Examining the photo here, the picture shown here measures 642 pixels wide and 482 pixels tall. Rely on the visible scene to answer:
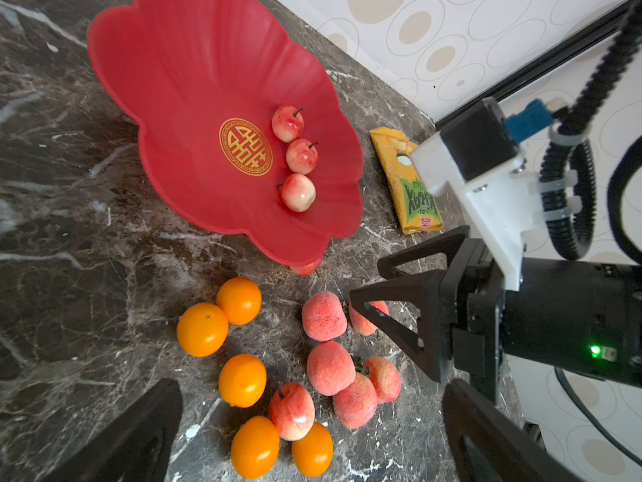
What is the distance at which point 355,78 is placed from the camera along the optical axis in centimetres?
49.6

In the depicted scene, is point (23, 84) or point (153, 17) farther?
point (153, 17)

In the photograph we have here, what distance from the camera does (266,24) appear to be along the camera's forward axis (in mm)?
282

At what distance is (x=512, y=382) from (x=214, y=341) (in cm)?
68.3

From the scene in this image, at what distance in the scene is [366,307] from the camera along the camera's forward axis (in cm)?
20.9

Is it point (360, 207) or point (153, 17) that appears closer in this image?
point (153, 17)

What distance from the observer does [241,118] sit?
0.278 meters

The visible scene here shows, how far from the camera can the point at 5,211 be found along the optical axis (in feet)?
0.470

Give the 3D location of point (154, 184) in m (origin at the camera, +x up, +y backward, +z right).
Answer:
(0.031, -0.153, -0.097)

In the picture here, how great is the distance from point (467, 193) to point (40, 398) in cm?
24.7

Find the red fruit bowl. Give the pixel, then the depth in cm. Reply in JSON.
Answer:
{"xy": [179, 82], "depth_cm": 23.3}

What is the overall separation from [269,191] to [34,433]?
0.222 meters

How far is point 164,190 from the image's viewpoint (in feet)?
0.514

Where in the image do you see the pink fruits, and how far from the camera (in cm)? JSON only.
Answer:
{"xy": [330, 367], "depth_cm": 22.7}

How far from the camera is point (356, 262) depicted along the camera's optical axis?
1.142ft

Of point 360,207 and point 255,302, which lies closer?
point 255,302

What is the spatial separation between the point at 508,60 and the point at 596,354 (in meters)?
0.719

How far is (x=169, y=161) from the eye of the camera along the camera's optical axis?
0.188m

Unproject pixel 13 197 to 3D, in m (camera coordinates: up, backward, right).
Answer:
(0.023, -0.147, -0.177)
